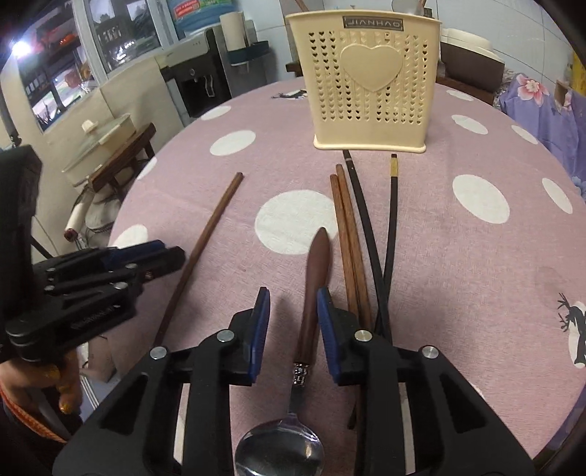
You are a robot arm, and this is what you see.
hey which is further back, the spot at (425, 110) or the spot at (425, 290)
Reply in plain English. the spot at (425, 110)
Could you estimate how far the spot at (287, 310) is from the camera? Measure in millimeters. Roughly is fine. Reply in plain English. Looks like 138 millimeters.
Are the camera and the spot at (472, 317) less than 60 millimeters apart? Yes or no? no
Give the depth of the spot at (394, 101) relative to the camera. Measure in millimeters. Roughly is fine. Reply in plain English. 178 millimeters.
